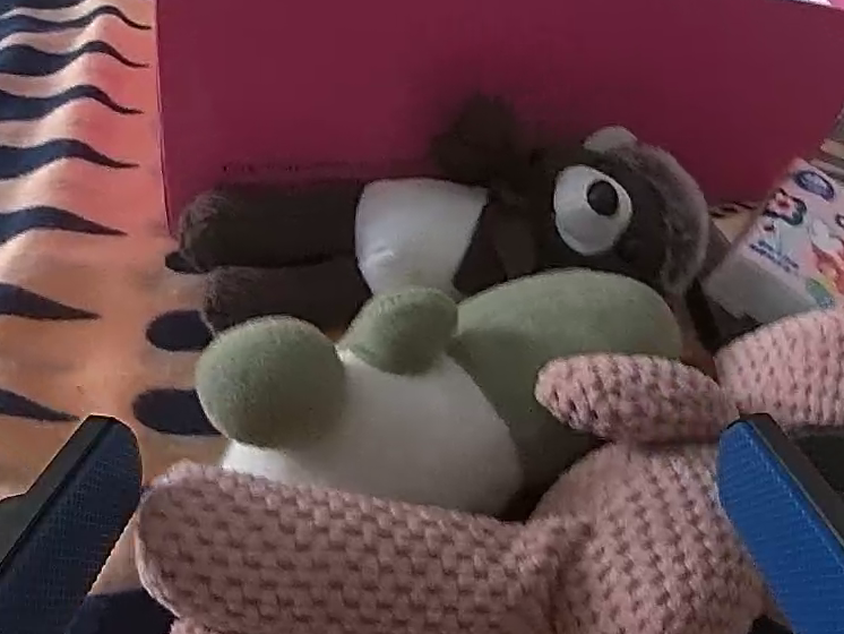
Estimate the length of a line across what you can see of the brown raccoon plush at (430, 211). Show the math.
Actual size ≈ 16.4 cm
Edge pixels: (180, 235), (697, 186)
Apparent size = √((697 - 180)² + (235 - 186)²) = 519 px
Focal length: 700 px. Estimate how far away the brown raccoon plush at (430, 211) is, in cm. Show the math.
Depth = focal length × actual size / apparent size = 700 × 16.4 / 519 = 22.1 cm
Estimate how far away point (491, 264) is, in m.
0.201
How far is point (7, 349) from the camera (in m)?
0.171
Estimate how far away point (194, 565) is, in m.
0.095
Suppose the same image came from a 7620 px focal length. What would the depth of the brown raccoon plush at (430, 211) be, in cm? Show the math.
Depth = focal length × actual size / apparent size = 7620 × 16.4 / 519 = 240.8 cm
